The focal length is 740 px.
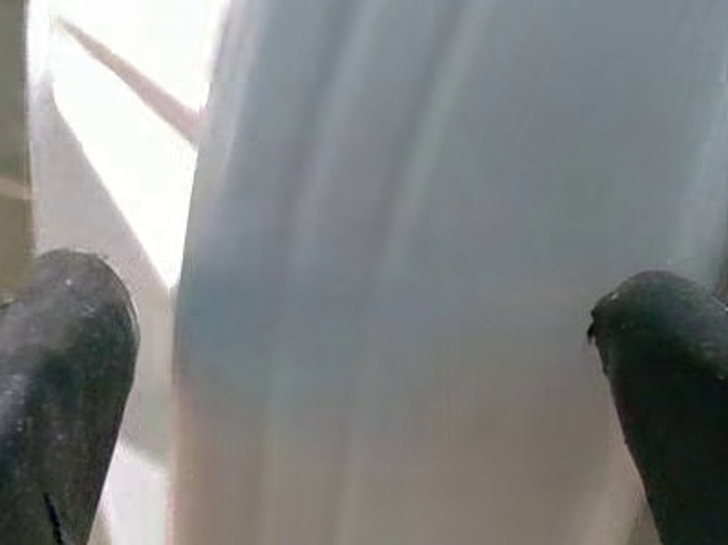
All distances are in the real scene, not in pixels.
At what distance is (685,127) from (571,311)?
0.096 ft

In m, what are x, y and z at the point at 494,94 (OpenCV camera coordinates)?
(0.017, -0.024, 0.099)

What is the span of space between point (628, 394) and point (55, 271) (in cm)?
7.3

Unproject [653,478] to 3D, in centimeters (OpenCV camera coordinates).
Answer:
(3.5, 2.5, 9.1)

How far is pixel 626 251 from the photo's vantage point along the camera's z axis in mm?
106

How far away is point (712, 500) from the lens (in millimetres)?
79

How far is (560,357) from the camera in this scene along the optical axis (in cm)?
10.7

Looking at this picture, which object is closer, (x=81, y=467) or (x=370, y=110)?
(x=81, y=467)

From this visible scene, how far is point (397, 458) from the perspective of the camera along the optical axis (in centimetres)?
11.9

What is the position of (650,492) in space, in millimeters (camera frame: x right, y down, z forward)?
(35, 27, 94)

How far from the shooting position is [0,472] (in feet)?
0.192

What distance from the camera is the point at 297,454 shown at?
12.4cm

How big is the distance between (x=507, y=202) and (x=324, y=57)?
0.032m

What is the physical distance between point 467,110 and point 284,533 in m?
0.082

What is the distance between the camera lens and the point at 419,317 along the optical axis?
0.352ft

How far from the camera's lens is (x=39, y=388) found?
0.216ft

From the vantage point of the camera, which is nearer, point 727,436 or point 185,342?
point 727,436

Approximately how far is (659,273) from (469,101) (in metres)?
0.033

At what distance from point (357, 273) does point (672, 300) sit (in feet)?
0.134

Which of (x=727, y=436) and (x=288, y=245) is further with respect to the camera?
(x=288, y=245)

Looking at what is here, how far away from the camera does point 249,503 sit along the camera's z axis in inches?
5.13
